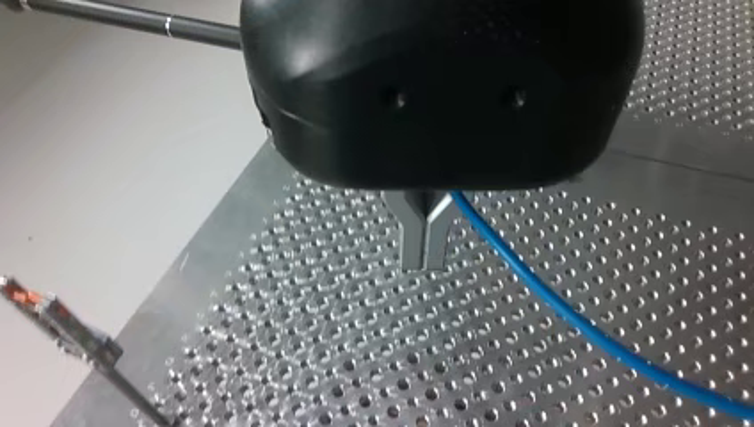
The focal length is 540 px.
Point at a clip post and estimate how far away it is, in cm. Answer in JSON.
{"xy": [61, 324], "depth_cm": 23.3}
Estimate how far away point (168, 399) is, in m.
0.369
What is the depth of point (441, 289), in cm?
41.6
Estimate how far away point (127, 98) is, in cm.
60.7
